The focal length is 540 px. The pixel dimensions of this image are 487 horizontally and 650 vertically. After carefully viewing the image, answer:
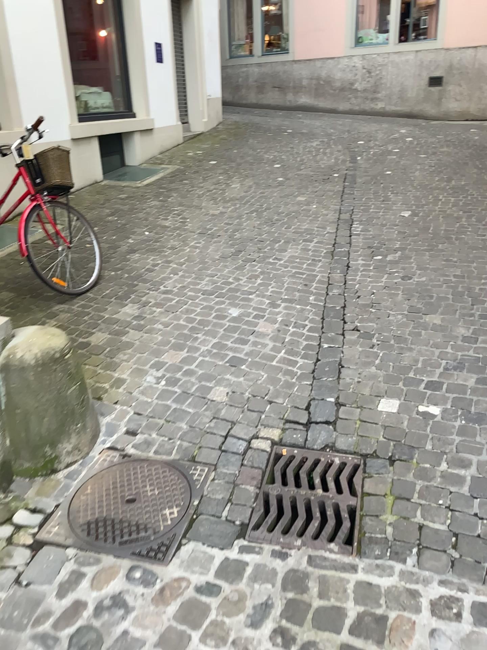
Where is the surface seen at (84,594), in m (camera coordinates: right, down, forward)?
(-0.51, 0.88, 1.71)

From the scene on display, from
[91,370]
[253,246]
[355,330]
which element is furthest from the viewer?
[253,246]

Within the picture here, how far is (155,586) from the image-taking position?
174cm

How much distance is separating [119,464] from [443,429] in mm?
1407

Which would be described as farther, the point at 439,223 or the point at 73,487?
the point at 439,223

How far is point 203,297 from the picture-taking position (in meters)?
3.68

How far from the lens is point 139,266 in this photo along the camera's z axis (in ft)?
13.7

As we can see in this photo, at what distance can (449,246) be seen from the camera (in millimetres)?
4359

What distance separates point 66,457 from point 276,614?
112cm

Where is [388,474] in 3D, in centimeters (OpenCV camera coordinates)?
(58, 63, 214)

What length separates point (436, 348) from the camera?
2.96 m

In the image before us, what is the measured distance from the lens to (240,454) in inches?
91.3

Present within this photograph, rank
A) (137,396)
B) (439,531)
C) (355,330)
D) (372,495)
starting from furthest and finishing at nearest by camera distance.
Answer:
(355,330), (137,396), (372,495), (439,531)

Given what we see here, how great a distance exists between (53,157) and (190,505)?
8.34 ft

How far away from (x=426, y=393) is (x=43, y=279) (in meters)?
2.70

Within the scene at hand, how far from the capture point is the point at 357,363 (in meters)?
2.92

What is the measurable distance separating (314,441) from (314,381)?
0.49 m

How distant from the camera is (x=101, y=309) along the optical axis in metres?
3.49

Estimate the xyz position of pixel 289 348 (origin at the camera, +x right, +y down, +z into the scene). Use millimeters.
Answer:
(269, 172, 3094)

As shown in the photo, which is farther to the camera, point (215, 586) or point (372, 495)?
point (372, 495)

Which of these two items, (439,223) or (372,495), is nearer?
(372,495)

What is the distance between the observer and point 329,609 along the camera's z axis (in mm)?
1625

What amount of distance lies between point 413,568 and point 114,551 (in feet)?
3.30
